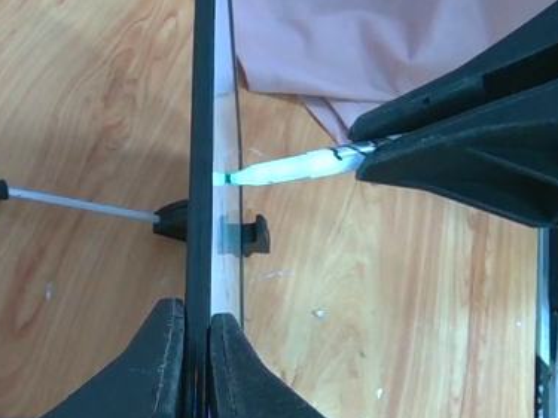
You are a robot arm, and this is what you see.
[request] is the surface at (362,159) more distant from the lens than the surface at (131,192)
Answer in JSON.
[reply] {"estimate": false}
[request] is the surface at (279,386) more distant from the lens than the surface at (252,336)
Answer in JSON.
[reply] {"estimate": false}
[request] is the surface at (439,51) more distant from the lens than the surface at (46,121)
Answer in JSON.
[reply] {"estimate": true}
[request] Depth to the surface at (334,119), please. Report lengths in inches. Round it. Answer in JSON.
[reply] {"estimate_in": 19}
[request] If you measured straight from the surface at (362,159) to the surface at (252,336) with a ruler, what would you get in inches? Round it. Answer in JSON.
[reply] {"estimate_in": 7}
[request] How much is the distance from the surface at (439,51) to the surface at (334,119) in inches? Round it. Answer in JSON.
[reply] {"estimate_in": 3}
